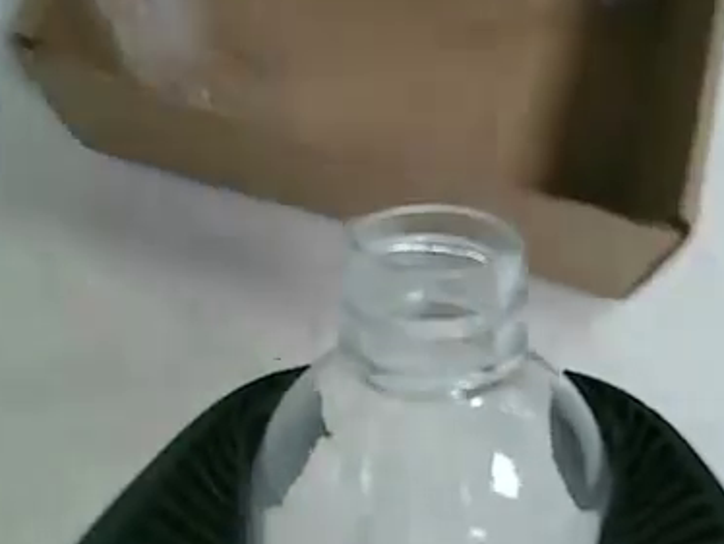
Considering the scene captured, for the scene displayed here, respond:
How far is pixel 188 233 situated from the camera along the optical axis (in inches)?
9.88

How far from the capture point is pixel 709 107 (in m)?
0.203

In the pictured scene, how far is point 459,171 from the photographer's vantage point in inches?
10.24

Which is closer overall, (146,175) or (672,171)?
(672,171)

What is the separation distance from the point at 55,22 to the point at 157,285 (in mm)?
70

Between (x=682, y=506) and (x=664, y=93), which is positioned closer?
(x=682, y=506)

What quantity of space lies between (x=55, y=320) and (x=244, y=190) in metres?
0.061

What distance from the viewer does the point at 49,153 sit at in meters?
0.258

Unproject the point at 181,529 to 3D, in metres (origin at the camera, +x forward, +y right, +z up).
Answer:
(0.100, -0.020, -0.029)

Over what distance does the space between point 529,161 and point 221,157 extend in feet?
0.298

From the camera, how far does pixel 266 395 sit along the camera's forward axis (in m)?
0.127

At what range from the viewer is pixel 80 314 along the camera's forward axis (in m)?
0.241

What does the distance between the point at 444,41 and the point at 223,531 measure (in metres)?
0.208

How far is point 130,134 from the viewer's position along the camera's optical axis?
0.789 ft

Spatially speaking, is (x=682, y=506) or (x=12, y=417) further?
(x=12, y=417)

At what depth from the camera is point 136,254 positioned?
248mm

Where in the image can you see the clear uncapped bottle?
(432, 512)

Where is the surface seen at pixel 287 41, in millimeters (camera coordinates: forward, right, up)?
(275, -22, 71)
